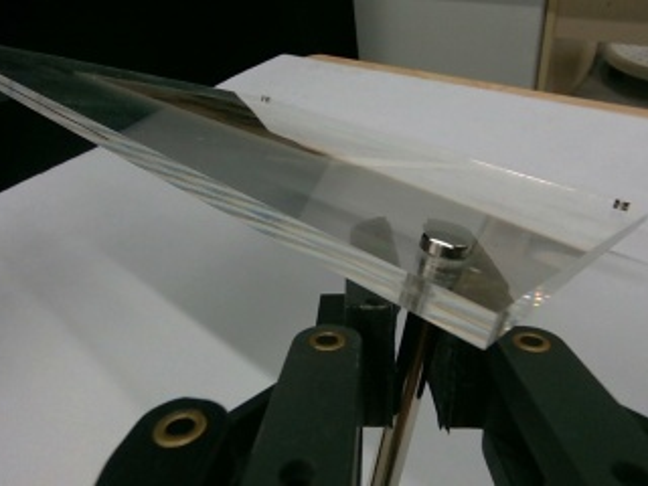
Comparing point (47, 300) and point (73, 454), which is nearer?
point (73, 454)

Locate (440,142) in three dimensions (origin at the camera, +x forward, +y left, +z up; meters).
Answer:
(0.378, -0.102, 0.088)

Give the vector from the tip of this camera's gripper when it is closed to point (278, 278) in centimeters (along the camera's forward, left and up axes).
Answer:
(17.8, 4.8, -1.6)

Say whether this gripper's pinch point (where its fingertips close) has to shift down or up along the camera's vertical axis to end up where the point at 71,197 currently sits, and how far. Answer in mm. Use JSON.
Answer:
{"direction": "up", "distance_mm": 48}

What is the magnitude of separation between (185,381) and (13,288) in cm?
17.6

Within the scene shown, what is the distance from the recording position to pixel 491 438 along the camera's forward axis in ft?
0.230

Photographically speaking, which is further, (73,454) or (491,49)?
(491,49)

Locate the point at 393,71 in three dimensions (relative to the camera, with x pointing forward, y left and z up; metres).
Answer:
(0.517, -0.084, 0.204)

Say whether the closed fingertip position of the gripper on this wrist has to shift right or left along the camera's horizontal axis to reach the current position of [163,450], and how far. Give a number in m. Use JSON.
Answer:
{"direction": "left", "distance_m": 0.038}

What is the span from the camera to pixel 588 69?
164.1cm

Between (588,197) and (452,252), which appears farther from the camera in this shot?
(588,197)

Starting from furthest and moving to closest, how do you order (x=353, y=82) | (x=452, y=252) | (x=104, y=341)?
(x=353, y=82), (x=104, y=341), (x=452, y=252)

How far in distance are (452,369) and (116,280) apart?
295mm

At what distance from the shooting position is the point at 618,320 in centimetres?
21.7

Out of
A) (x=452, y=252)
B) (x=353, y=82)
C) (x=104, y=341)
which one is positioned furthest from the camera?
(x=353, y=82)

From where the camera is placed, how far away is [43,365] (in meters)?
0.272

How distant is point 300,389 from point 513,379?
0.031m

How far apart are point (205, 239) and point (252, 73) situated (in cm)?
33.4

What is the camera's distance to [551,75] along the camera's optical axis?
1.339 metres

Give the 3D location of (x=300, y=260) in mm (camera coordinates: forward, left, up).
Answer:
(298, 15, -12)

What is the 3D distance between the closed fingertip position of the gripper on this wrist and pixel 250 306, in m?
0.180

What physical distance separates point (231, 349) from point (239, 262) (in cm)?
7.3

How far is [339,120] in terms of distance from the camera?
44.3cm

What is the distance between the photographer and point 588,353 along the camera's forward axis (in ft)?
0.681

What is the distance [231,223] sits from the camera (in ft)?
1.131

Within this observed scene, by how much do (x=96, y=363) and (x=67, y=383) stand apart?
1.6 centimetres

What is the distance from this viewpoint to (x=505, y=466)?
0.064 m
